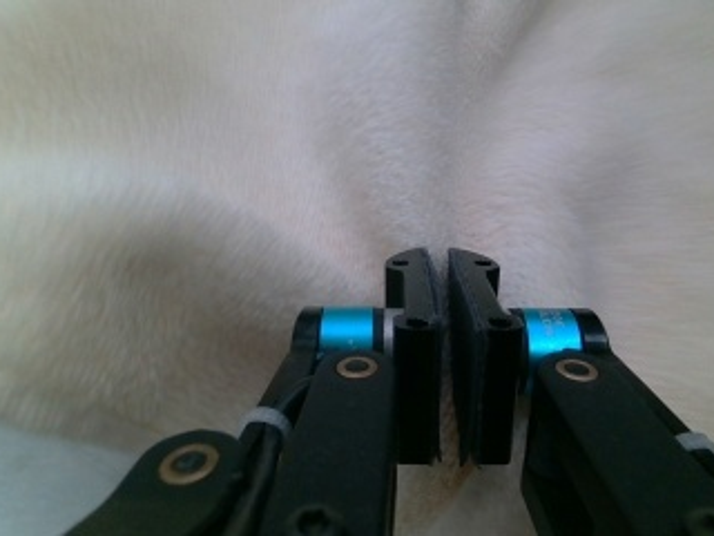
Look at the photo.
Need depth of the point at (x=1, y=278) from the camera. Answer in millimetres.
104 mm
What distance is the point at (x=72, y=349) from the camera at (millimetres)?
101 mm
how far away is the point at (x=596, y=56) from the camera in this shot
Answer in millimetres.
181 mm
depth of the point at (x=63, y=420)
Answer in millimetres.
98 mm
The point at (x=346, y=374) is it farther from camera than the point at (x=639, y=166)?
no
Compute the depth of the point at (x=556, y=407) in camera coordinates. Answer in millimetres.
64 mm
How far is the point at (x=63, y=420) from the point at (x=596, y=56) (millimetres)?
205 mm
